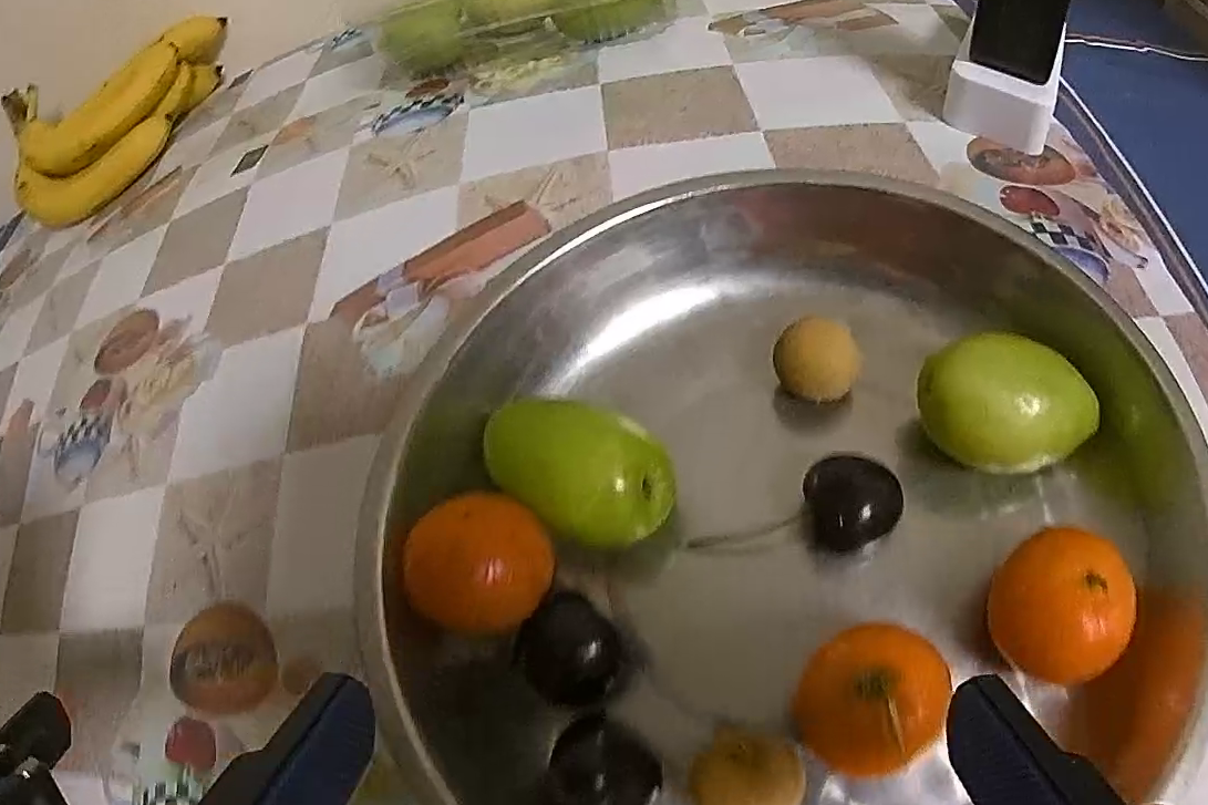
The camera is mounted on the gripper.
For the tan round fruit seen at (815, 357), the width is 0.026 m.
Looking at the steel bowl and the tan round fruit seen at (815, 357), the one further back is the steel bowl.
